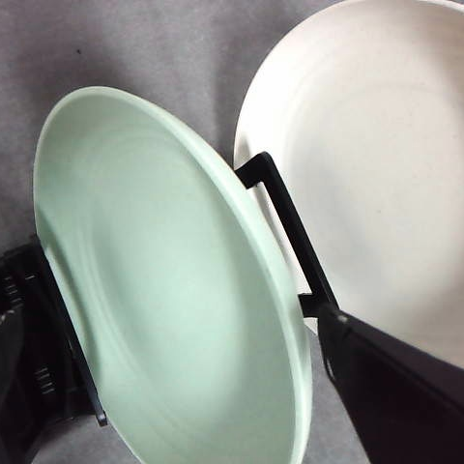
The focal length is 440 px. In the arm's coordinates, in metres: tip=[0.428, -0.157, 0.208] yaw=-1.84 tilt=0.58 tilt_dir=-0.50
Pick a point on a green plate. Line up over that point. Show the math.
Green plate: pixel (162, 251)
Going straight down, the gripper lands at: (141, 331)
Error right in the picture ≈ 0.007 m
Error up in the picture ≈ 0.039 m
Picture right, in the arm's axes = (cos(yaw), sin(yaw)) = (cos(-1.84), sin(-1.84)) = (-0.266, -0.964)
Picture up, in the arm's axes = (-sin(yaw), cos(yaw)) = (0.964, -0.266)
Move = error right × picture right + error up × picture up = 0.007 × (-0.266, -0.964) + 0.039 × (0.964, -0.266) = (0.036, -0.017) m
New position = tip + move = (0.428, -0.157) + (0.036, -0.017) = (0.464, -0.174) m
Length of the move = √(0.036² + (-0.017)²) = 0.040 m
Lined up to begin with (within 0.02 m)? 0.040 ≥ 0.02, so no
